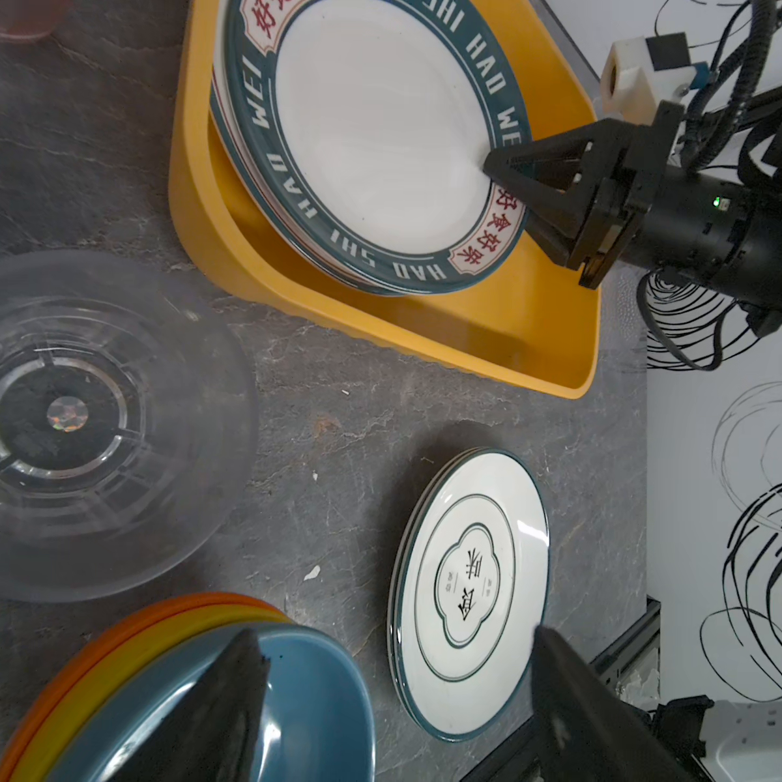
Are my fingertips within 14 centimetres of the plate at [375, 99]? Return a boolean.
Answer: False
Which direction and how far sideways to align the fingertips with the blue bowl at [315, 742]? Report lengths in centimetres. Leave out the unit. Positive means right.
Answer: -3.3
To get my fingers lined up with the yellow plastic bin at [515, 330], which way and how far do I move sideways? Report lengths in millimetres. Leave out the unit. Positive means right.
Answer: 117
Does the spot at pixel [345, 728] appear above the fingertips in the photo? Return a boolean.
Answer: False
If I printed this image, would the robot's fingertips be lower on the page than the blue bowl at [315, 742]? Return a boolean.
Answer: False
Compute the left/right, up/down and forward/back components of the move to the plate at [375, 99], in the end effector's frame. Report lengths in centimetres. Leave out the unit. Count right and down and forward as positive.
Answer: (-1.0, -12.0, 24.4)
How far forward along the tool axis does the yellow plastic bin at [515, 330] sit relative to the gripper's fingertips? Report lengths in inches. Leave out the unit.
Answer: 13.3
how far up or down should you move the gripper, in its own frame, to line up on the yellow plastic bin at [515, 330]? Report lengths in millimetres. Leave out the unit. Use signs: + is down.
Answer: 45
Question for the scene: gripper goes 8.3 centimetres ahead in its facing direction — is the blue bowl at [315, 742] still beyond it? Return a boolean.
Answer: False
